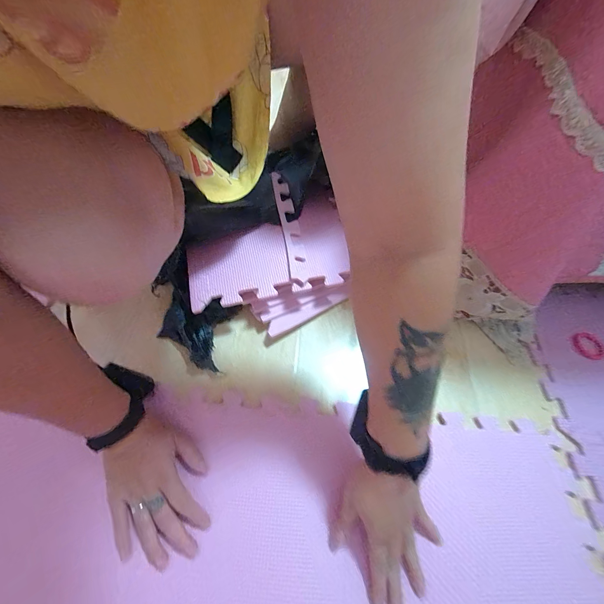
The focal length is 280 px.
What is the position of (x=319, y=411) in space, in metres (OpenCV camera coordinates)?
(0.026, 0.167, 0.430)

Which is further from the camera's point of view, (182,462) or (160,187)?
(182,462)

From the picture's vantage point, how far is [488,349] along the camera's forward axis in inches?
19.73

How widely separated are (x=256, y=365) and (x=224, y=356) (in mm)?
55

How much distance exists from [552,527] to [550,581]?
5.8 centimetres

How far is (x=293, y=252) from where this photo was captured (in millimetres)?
493

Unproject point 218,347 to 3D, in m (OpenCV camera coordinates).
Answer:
(-0.139, 0.075, 0.470)

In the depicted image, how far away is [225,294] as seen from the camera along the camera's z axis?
1.466ft

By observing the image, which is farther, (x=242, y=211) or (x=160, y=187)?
(x=242, y=211)

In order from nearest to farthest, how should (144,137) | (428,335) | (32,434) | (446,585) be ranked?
(428,335) < (144,137) < (446,585) < (32,434)

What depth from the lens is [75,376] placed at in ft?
0.97

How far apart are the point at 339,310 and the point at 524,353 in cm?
33.6

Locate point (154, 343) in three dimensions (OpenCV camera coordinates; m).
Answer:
(-0.243, 0.069, 0.467)

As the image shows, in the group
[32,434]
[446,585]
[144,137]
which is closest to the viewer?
[144,137]

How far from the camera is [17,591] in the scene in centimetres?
37.1

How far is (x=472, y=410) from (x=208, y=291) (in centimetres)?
45.5

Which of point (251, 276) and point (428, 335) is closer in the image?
point (428, 335)

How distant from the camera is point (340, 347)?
496mm

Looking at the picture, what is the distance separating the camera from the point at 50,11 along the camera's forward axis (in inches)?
5.15

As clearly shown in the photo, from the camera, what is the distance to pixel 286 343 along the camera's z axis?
0.49 meters

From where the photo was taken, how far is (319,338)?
0.50 meters

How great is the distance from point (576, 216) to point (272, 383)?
44.0 centimetres

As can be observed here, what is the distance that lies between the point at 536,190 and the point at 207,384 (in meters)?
0.52
